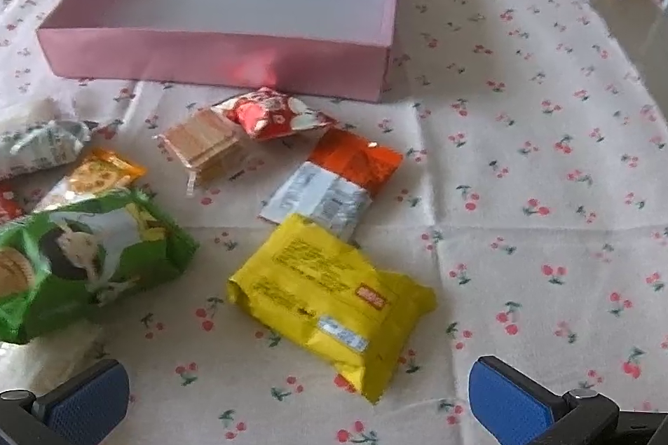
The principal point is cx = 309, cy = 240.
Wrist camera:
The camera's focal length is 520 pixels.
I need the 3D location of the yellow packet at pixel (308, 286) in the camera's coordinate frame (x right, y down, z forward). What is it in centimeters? (0.3, 2.3, 24.1)
